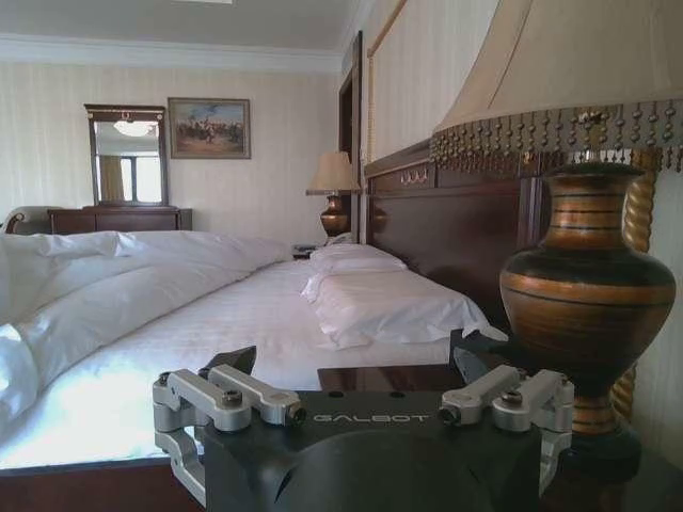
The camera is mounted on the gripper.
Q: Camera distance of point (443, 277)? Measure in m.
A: 1.518
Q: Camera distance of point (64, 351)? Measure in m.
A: 0.906
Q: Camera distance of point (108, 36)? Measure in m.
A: 3.829
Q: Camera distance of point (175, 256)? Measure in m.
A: 1.509
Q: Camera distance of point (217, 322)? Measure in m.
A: 1.252
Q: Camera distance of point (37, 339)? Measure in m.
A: 0.856
